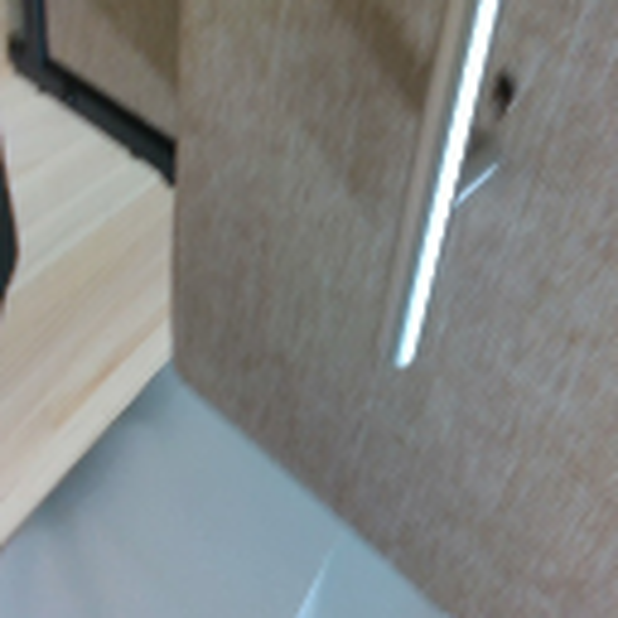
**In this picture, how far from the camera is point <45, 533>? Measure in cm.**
62 cm

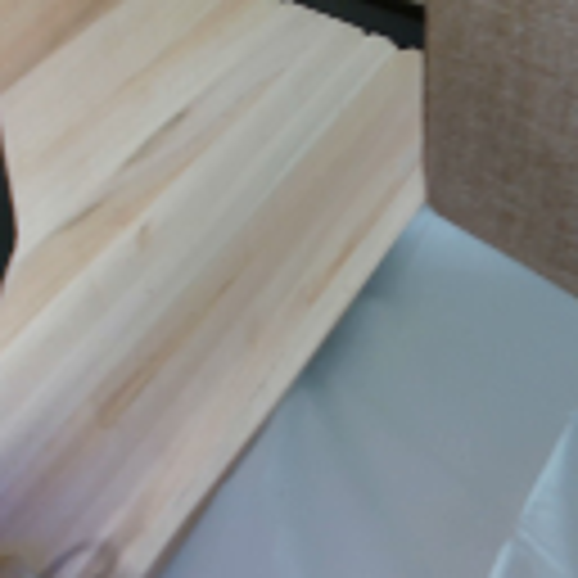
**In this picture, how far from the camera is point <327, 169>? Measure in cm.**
57 cm

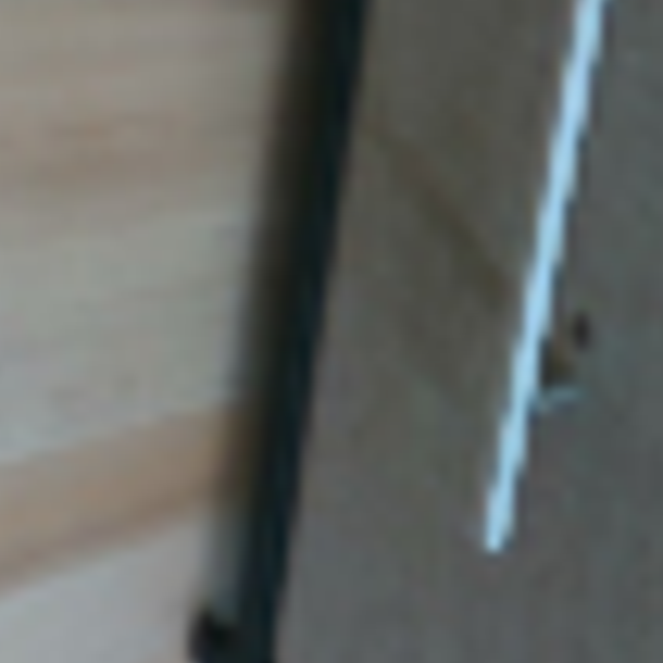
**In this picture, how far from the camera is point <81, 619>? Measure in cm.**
55 cm

